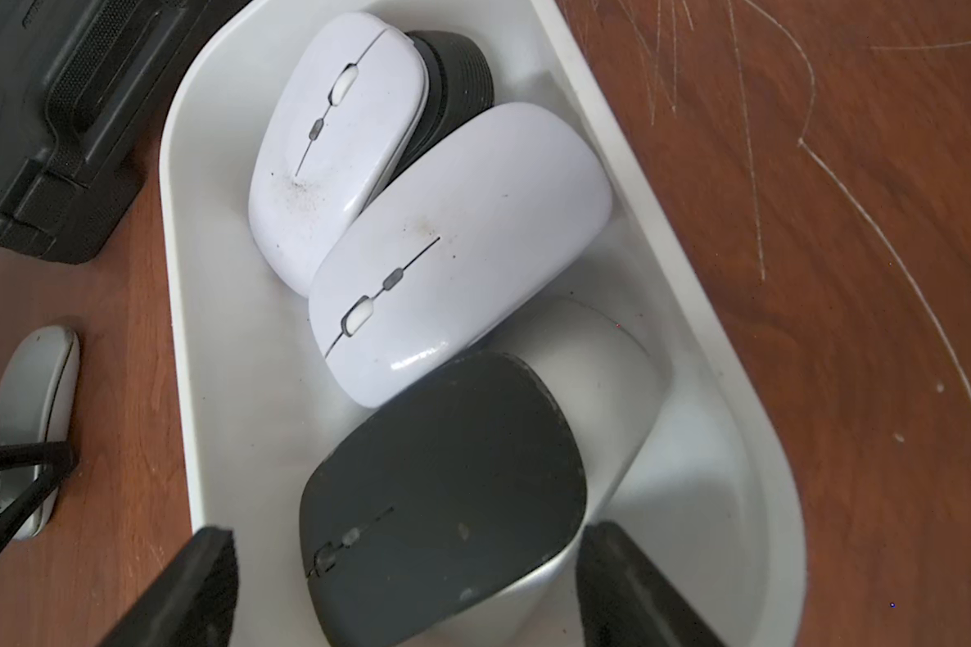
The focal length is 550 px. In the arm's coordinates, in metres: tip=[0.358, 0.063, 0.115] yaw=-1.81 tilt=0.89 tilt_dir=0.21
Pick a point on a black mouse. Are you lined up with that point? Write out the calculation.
Black mouse: at (444, 501)
Spot straight below the gripper: (511, 519)
Error right in the image ~ -0.018 m
Error up in the image ~ 0.003 m
Image right, in the arm's axes = (cos(yaw), sin(yaw)) = (cos(-1.81), sin(-1.81)) = (-0.237, -0.972)
Image up, in the arm's axes = (-sin(yaw), cos(yaw)) = (0.972, -0.237)
Move = error right * image right + error up * image up = -0.018 * (-0.237, -0.972) + 0.003 * (0.972, -0.237) = (0.007, 0.017) m
Goal = tip + move = (0.358, 0.063) + (0.007, 0.017) = (0.365, 0.080) m
Length of the move = sqrt(0.007**2 + 0.017**2) = 0.018 m
Lined up (within 0.02 m)? 0.018 < 0.02, so yes
